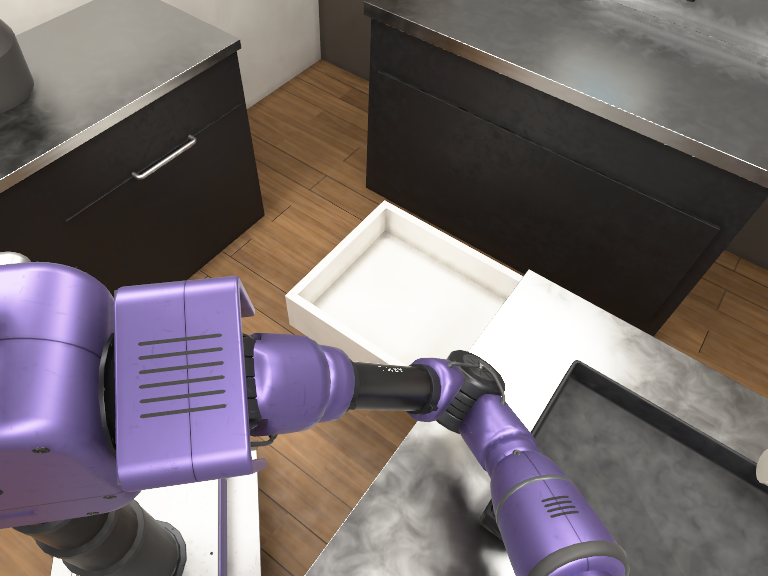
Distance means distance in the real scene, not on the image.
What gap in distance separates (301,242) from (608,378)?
5.386 ft

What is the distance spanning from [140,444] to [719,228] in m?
1.808

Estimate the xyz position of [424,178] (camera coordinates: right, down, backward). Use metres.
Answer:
(0.172, -0.466, -2.434)

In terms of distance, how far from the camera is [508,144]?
205.4cm

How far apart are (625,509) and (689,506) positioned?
0.123m

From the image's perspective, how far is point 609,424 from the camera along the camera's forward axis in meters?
1.152

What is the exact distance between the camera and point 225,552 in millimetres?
1579

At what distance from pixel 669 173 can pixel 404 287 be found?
3.107ft

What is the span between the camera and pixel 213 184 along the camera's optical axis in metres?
2.199

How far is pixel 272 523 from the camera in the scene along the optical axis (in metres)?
1.819

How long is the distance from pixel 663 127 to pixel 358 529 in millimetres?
1407

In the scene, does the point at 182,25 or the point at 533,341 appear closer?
the point at 533,341

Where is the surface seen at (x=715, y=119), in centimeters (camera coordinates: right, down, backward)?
(98.9, -50.3, -170.4)

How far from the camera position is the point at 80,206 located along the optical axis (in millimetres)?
1741

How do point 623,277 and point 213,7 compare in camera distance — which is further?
point 213,7

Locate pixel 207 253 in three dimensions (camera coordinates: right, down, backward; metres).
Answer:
(-0.738, -0.144, -2.388)

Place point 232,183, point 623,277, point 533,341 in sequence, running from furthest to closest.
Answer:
point 232,183
point 623,277
point 533,341

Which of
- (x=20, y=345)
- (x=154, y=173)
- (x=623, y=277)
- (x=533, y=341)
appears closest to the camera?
(x=20, y=345)

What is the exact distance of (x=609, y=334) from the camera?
129.0 cm

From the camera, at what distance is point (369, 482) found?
1.911m

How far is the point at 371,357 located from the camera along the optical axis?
5.963ft

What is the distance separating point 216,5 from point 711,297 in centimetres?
250.9

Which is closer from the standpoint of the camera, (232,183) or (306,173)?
(232,183)
